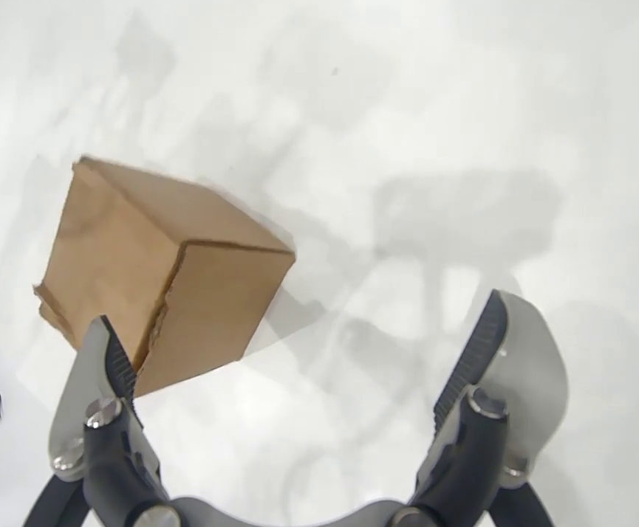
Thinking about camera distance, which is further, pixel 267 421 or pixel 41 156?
pixel 41 156

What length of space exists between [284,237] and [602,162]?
0.448ft

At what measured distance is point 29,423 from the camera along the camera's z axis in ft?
5.363

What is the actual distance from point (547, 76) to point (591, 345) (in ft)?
0.346

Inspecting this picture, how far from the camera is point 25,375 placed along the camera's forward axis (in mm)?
326

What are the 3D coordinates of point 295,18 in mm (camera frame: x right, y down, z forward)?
(-11, -133, 197)

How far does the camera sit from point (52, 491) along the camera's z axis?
68mm

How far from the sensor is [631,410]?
0.133 m

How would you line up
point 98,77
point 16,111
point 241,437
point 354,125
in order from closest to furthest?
point 354,125 → point 241,437 → point 98,77 → point 16,111

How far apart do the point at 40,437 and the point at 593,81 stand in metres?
2.323

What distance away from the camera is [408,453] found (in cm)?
16.8

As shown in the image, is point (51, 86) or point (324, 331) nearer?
point (324, 331)

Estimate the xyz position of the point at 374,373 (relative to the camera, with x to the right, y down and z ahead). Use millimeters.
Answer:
(31, 54, 175)

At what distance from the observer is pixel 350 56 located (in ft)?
0.601

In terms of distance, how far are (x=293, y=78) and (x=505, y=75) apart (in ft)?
0.333

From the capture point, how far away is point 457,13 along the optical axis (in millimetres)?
162

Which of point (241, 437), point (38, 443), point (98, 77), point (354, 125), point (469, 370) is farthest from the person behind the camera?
point (38, 443)

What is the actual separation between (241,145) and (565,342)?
18.7cm

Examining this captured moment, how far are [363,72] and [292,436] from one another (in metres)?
0.195

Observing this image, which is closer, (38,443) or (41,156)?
(41,156)

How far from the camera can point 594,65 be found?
14.1 centimetres

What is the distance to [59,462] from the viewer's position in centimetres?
6.8

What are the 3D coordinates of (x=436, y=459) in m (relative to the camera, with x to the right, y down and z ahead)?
(0.025, 0.040, 0.072)
